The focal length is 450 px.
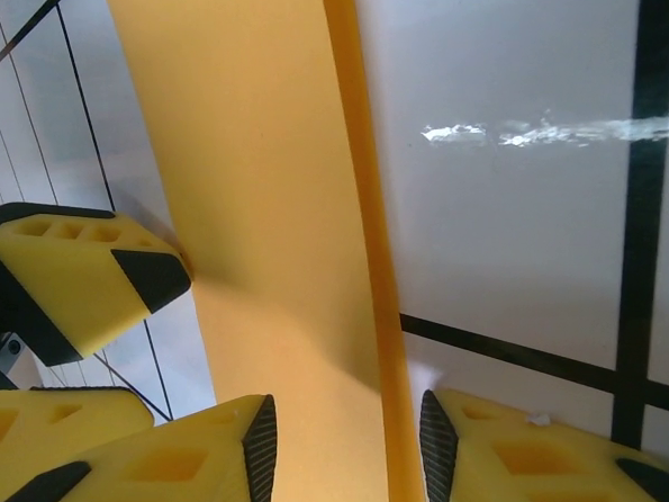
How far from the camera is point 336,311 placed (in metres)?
0.10

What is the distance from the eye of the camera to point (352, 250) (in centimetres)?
9.4

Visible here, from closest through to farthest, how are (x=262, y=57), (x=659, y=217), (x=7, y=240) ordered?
(x=659, y=217) < (x=262, y=57) < (x=7, y=240)

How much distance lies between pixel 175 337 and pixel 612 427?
0.17m

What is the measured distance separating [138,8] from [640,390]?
15.2 cm

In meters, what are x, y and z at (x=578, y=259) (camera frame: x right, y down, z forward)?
(0.035, 0.001, 0.063)

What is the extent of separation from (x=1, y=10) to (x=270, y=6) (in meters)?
0.22

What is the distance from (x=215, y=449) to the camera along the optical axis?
0.07 m

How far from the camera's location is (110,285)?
0.503 feet

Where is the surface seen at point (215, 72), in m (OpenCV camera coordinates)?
(-0.030, -0.045, 0.112)

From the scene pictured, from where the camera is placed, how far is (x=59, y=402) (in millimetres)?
98

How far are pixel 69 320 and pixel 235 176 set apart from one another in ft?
0.30

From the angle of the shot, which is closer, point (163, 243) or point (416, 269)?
point (416, 269)

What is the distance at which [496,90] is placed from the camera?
0.07 meters

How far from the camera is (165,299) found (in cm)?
15.9

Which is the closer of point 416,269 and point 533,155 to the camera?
point 533,155

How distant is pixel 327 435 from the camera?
0.12 meters

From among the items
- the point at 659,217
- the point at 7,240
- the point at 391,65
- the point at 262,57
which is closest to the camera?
the point at 659,217

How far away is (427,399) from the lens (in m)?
0.09

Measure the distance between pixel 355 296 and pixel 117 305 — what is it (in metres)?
0.10

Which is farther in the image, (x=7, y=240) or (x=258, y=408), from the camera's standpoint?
(x=7, y=240)

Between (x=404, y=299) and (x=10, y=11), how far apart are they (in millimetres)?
253

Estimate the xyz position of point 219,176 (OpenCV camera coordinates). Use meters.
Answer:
(-0.032, -0.021, 0.125)
